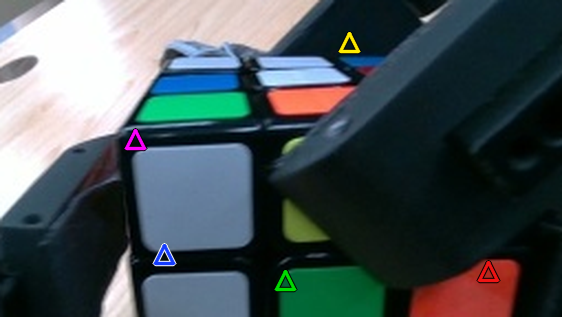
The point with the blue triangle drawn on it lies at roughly 6.5 cm from the camera.
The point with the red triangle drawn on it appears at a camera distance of 7.3 cm.
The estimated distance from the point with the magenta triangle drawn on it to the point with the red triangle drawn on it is 5.4 cm.
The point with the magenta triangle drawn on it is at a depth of 6.1 cm.
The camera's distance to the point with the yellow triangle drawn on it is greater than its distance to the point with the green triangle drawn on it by 4.9 cm.
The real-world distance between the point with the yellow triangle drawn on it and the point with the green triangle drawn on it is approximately 6.8 cm.
